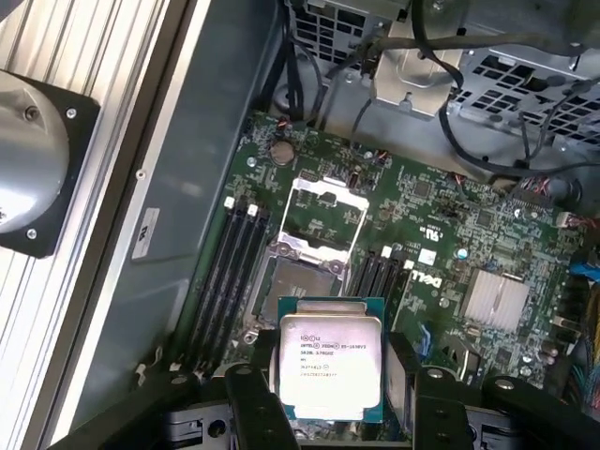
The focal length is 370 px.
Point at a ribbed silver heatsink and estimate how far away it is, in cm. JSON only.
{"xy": [493, 301], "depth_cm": 30.2}
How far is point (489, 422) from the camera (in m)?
0.10
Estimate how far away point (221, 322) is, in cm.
31.9
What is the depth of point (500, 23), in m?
0.23
